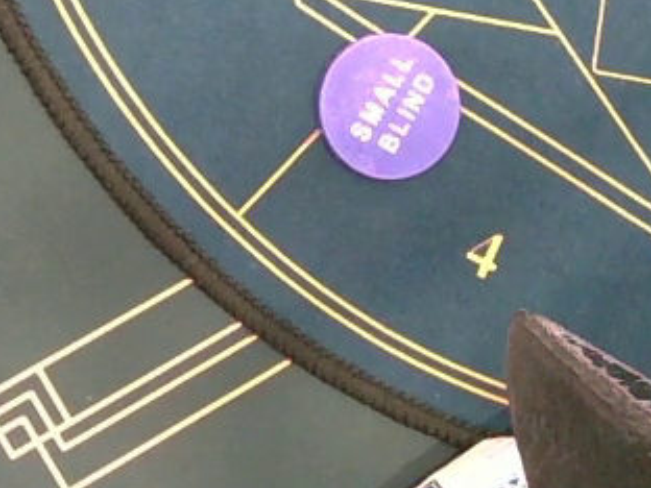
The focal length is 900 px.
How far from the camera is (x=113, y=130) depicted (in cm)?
27.6

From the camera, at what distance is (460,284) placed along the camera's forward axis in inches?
11.97

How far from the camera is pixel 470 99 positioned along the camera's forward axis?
0.982 ft

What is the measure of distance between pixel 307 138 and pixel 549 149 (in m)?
0.084

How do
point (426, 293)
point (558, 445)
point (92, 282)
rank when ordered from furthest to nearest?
point (426, 293)
point (92, 282)
point (558, 445)

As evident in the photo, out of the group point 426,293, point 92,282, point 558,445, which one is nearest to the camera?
point 558,445

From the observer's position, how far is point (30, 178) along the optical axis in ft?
0.901

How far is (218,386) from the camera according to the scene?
293 mm

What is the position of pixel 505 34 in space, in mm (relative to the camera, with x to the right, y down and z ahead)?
(61, -71, 300)

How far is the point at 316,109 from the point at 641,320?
5.38 inches

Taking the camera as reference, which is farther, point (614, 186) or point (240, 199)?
point (614, 186)

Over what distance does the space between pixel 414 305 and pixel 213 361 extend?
0.068 metres

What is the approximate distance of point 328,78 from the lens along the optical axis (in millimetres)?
286

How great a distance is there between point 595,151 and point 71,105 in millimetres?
176

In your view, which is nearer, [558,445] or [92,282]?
[558,445]

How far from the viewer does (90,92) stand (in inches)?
10.76

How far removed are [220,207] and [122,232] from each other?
0.105 ft

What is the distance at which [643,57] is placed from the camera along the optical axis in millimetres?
312

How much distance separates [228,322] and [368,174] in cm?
6.6

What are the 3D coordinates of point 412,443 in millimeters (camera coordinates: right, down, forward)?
(29, 67, 308)

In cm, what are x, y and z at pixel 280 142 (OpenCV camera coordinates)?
(-1.5, -3.3, 28.7)

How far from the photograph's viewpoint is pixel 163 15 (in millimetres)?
276

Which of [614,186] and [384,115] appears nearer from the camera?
[384,115]
